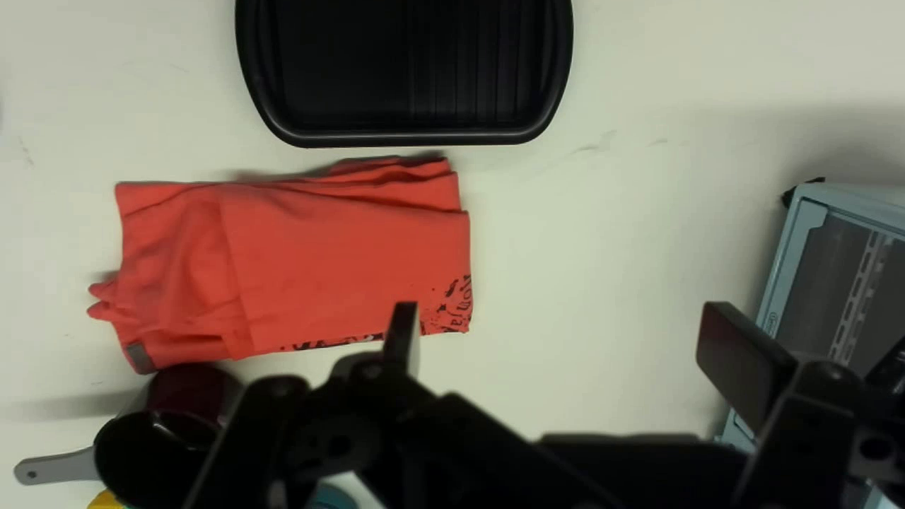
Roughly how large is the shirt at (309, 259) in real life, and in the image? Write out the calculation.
Actual span ≈ 33.1 cm
Edges: (103, 280), (470, 244)
Span in the image = √((470 - 103)² + (280 - 244)²) = 369 px
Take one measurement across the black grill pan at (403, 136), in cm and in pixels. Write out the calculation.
Actual span ≈ 25.7 cm
Edges: (242, 74), (568, 74)
Span in the image = 568 - 242 = 326 px
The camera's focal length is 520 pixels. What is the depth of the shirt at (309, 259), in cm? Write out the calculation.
Distance from the camera = focal length · actual span / span in the image = 520 · 33.1 / 369 = 46.6 cm
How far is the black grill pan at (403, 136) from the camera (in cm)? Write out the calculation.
Distance from the camera = focal length · actual span / span in the image = 520 · 25.7 / 326 = 41.0 cm
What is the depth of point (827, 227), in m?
0.458
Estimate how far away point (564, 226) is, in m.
0.498
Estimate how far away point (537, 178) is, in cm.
47.8
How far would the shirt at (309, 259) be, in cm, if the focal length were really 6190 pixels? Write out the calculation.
Distance from the camera = focal length · actual span / span in the image = 6190 · 33.1 / 369 = 555.3 cm
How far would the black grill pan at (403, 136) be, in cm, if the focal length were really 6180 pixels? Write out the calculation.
Distance from the camera = focal length · actual span / span in the image = 6180 · 25.7 / 326 = 487.2 cm
